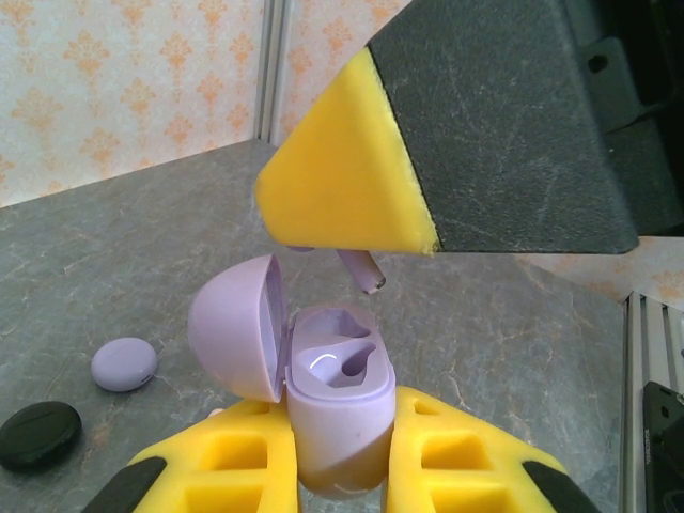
(1) Which is the far one, the domed lid seen at (x=242, y=326) or pixel (x=90, y=180)? Answer in a sentence.
Solution: Out of the domed lid seen at (x=242, y=326) and pixel (x=90, y=180), the one further from the camera is pixel (x=90, y=180).
(2) What is the distance between the camera and the small lavender plastic charging case seen at (x=337, y=401) in inches? No need to be exact. Answer in a sentence.
Solution: From where the picture was taken, the small lavender plastic charging case seen at (x=337, y=401) is about 3 in away.
(3) Tell me if the round lavender disc seen at (x=124, y=364) is nearer to the camera than 20 in.
Solution: Yes
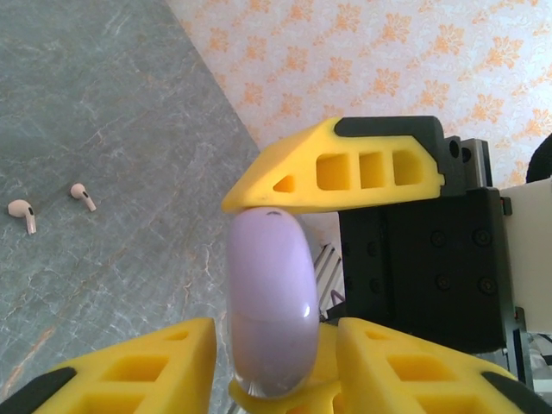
(4) Which is the far one, the tabletop seen at (x=103, y=103) or pixel (x=522, y=128)? Answer in a sentence.
Solution: Out of the tabletop seen at (x=103, y=103) and pixel (x=522, y=128), the one further from the camera is pixel (x=522, y=128).
(5) What is the distance between the camera and the lavender charging case seen at (x=269, y=293) in inches? No need to be exact. Answer in a sentence.
Solution: From where the picture was taken, the lavender charging case seen at (x=269, y=293) is about 3 in away.
(6) Tell me if pixel (x=372, y=97) is nearer to the camera than 17 in.
Solution: No
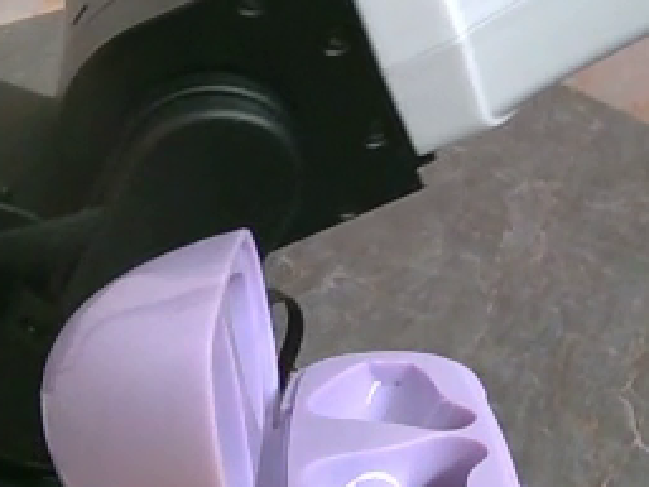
(7) Which is the far one, pixel (x=82, y=364) or pixel (x=508, y=430)? Answer in a sentence.
Solution: Out of pixel (x=82, y=364) and pixel (x=508, y=430), the one further from the camera is pixel (x=508, y=430).
(8) What is the distance between the camera and pixel (x=279, y=34) in inches? No need to be exact. Answer in a sentence.
Solution: From where the picture was taken, pixel (x=279, y=34) is about 7 in away.
(9) Tell me if pixel (x=238, y=193) is nearer to the camera than 4 in.
Solution: No
